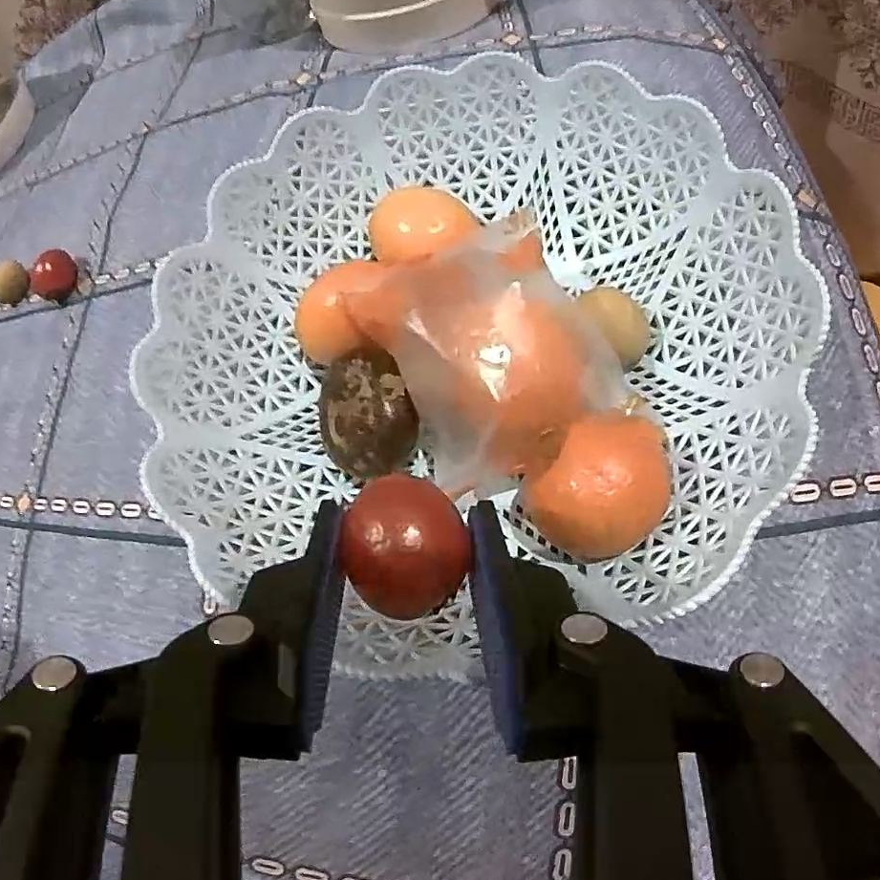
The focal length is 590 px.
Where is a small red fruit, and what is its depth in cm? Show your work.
Position in the image: (405, 542)
Edges: (364, 487), (443, 603)
Apparent size = √((443 − 364)² + (603 − 487)²) = 140 px
Actual size ≈ 2.8 cm
Distance = focal length × actual size / apparent size = 590 × 2.8 / 140 = 11.8 cm
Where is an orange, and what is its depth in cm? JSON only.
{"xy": [596, 504], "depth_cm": 13.8}
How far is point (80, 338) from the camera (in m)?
0.284
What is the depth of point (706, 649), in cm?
14.6
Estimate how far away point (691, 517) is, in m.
0.139
